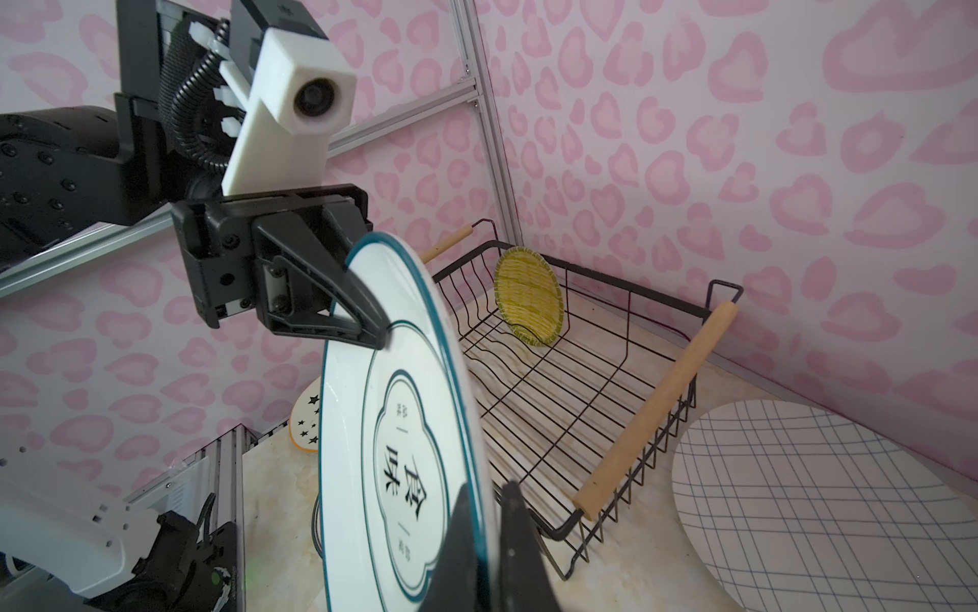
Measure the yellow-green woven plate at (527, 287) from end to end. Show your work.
Physical size: about 17.5 cm
Opposite edges: (511, 248), (546, 344)
Apparent size = sqrt((546 - 511)^2 + (344 - 248)^2) = 102 px
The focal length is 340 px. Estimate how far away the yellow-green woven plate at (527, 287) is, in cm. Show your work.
Depth = focal length * physical size / apparent size = 340 * 17.5 / 102 = 58.3 cm
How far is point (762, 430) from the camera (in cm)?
43.1
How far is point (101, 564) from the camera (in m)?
0.338
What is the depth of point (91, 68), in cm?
45.1
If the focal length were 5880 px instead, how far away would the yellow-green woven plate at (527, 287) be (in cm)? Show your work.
Depth = focal length * physical size / apparent size = 5880 * 17.5 / 102 = 1008.8 cm
